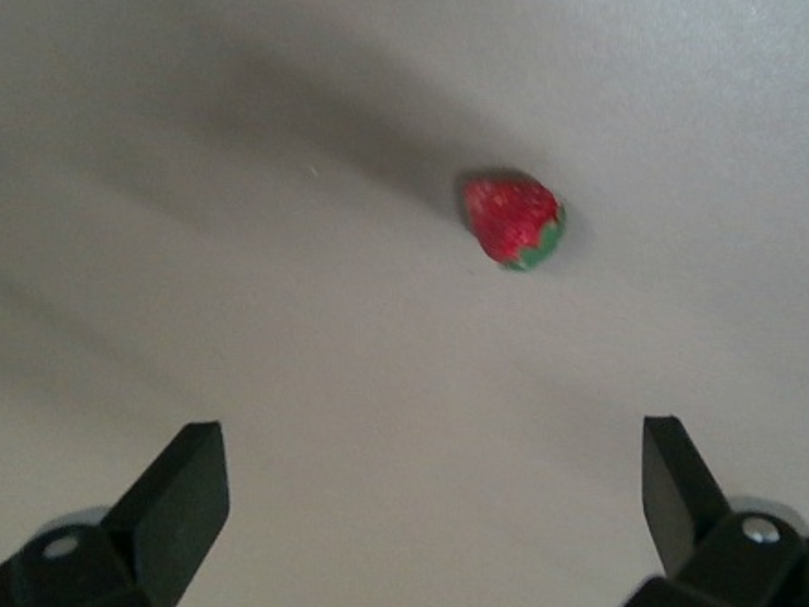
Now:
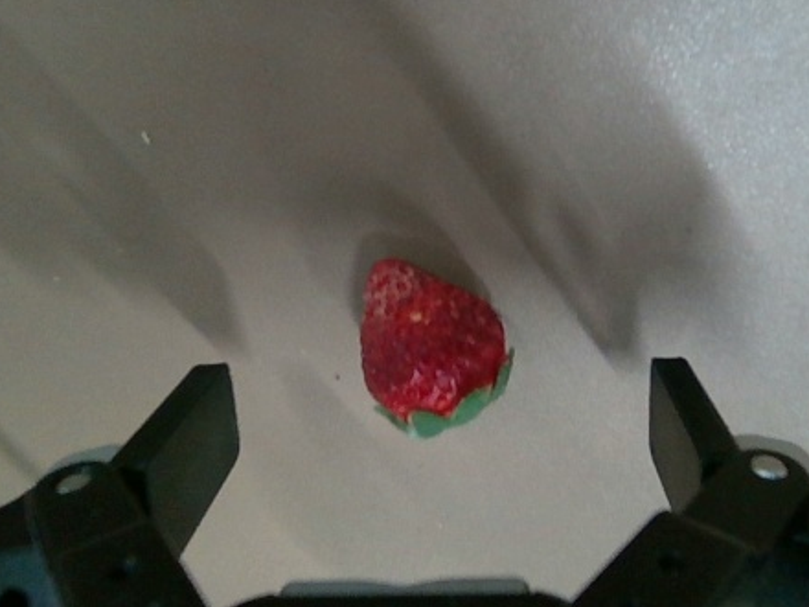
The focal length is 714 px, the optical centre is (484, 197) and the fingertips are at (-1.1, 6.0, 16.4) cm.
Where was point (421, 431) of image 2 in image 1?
[527, 255]
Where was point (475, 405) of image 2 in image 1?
[550, 234]
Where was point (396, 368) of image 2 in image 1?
[497, 232]
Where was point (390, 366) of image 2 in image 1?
[494, 233]
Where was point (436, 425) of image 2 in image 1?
[532, 254]
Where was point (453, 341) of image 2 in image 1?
[524, 206]
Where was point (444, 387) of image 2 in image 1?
[527, 229]
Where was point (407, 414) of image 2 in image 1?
[515, 248]
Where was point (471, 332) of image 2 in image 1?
[533, 198]
